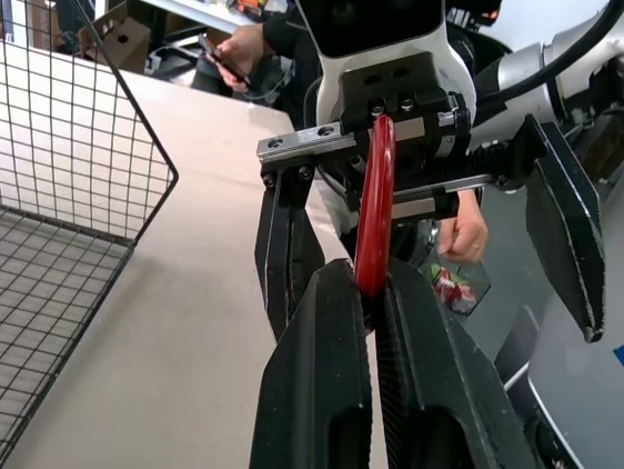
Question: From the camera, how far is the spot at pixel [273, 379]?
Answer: It's about 6.5 cm away.

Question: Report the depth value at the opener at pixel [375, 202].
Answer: Depth: 8.1 cm.

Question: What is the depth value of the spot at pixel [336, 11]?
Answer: 12.8 cm.

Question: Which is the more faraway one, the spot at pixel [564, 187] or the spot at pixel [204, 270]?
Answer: The spot at pixel [204, 270] sits farther back.

